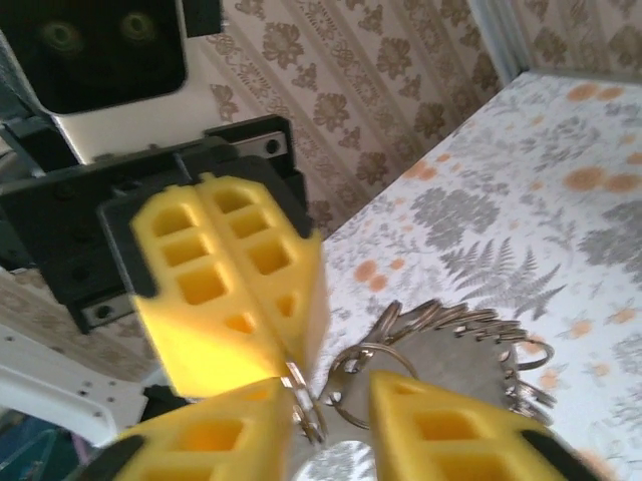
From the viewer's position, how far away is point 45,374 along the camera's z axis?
1.291ft

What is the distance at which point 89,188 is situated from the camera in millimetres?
121

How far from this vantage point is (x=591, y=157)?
0.477m

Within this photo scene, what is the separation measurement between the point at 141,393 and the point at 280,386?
45.2 centimetres

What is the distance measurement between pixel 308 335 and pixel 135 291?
0.042 meters

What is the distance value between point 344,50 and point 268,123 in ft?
1.850

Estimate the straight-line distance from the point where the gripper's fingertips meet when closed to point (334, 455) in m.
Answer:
0.391

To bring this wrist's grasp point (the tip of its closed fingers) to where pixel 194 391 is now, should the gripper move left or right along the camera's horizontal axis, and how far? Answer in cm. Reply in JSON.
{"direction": "left", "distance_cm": 3.5}

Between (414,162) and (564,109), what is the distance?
0.909 feet

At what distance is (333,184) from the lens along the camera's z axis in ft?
2.466

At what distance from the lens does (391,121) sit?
28.68 inches

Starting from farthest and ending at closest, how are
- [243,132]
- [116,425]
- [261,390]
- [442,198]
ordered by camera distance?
[442,198] → [116,425] → [243,132] → [261,390]

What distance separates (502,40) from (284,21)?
39.2cm

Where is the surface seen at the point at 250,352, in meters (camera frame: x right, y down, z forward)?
(-0.016, 0.025, 0.087)

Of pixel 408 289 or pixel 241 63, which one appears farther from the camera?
pixel 241 63

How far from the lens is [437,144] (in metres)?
0.704

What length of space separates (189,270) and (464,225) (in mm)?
492

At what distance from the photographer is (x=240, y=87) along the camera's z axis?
63.0 centimetres

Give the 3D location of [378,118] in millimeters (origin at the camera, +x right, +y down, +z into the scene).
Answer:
(101, -223, 719)

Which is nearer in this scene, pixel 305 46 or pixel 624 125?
pixel 624 125

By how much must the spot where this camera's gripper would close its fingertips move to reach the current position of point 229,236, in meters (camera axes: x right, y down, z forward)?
(-0.027, -0.036, 0.012)

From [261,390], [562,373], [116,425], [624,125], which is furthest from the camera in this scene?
[624,125]

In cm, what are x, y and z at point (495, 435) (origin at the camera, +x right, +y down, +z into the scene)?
(2.8, 3.2, 6.3)

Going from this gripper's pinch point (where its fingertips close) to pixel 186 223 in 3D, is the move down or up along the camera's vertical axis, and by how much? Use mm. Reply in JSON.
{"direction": "up", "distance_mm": 40}

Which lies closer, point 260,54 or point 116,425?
point 116,425

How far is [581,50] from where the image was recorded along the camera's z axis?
23.60 inches

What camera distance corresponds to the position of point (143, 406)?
44.8 cm
